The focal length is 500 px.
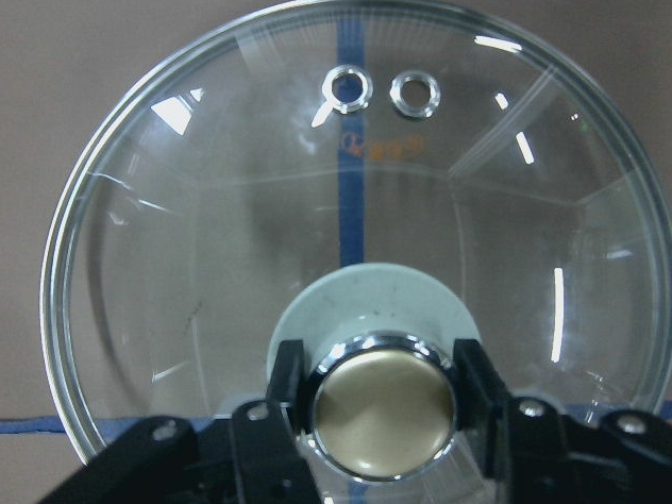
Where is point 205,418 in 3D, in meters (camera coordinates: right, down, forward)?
(-0.059, 0.075, 0.227)

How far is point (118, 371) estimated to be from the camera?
0.215 m

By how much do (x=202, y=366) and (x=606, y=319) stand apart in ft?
0.563

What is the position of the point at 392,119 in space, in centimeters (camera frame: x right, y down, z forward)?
(2.1, -4.9, 18.5)

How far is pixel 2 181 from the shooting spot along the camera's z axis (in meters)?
0.200

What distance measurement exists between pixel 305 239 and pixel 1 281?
5.08 inches

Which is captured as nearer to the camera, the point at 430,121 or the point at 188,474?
the point at 188,474

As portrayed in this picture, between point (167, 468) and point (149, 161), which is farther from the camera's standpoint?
point (149, 161)

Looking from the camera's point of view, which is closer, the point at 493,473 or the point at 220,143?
the point at 493,473

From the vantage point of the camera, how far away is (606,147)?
0.609ft

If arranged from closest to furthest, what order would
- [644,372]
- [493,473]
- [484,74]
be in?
[493,473]
[484,74]
[644,372]

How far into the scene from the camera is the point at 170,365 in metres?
0.219

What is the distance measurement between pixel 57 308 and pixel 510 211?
0.177 m

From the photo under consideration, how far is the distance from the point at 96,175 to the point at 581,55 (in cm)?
19.1

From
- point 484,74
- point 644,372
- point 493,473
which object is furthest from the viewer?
point 644,372

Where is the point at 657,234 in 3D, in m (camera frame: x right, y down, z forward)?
(0.124, -0.007, 0.190)

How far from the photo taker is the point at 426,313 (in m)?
0.138

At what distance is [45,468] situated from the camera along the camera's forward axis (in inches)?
9.15

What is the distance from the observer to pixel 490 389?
0.387ft

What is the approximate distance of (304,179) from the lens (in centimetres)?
19.3

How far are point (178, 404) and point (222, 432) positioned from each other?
12.9 centimetres

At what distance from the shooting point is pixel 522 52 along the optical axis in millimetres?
180

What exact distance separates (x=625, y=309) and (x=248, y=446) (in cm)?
16.9
